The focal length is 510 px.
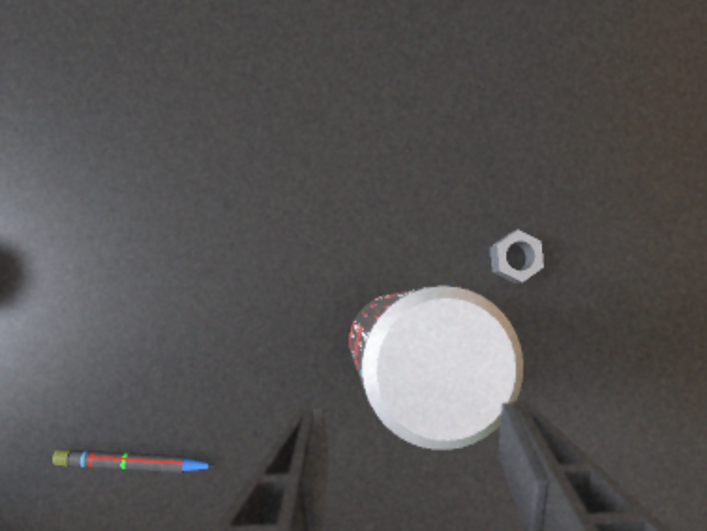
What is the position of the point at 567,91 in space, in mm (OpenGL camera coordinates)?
(128, 104, -310)

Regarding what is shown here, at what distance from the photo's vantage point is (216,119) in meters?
0.30

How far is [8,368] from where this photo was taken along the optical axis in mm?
285

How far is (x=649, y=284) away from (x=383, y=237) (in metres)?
0.16

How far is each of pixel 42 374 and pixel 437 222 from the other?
23.5 centimetres

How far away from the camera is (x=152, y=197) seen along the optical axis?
295 mm

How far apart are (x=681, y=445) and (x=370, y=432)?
0.19m

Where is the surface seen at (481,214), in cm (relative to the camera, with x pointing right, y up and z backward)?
(7.5, 2.9, -30.2)

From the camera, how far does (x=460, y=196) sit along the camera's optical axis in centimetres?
30.2

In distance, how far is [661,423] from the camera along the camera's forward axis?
29.7cm

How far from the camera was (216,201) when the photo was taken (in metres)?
0.30

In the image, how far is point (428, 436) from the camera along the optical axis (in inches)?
6.25

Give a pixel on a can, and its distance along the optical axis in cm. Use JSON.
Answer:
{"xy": [437, 364], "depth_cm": 16.1}

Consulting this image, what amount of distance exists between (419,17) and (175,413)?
0.876 ft

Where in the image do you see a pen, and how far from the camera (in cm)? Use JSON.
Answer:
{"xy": [126, 460], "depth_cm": 27.5}

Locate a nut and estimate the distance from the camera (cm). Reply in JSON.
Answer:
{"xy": [529, 257], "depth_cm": 29.5}

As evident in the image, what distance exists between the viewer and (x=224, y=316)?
0.956 feet
